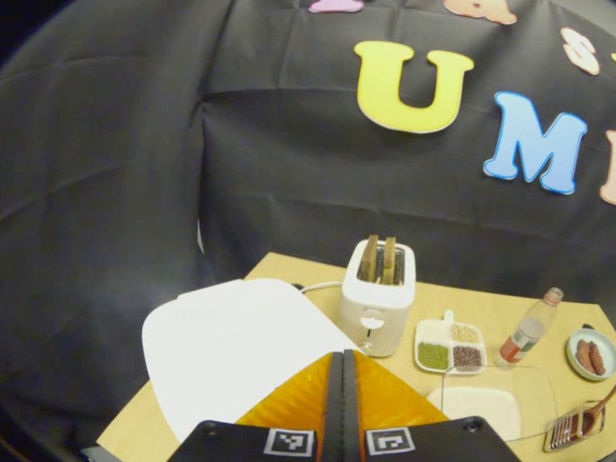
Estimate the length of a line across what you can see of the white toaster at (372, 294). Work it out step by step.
Real span ≈ 13.4 cm
Endpoints: (342, 285), (410, 305)
Apparent span = √((410 − 342)² + (305 − 285)²) = 71 px
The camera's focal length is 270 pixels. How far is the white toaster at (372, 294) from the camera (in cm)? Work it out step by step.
Distance = focal length × real span / apparent span = 270 × 13.4 / 71 = 51.0 cm
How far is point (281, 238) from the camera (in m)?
0.95
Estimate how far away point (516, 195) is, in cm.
72.1
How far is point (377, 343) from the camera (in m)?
0.52
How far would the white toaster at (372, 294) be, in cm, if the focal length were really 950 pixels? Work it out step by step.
Distance = focal length × real span / apparent span = 950 × 13.4 / 71 = 179.3 cm
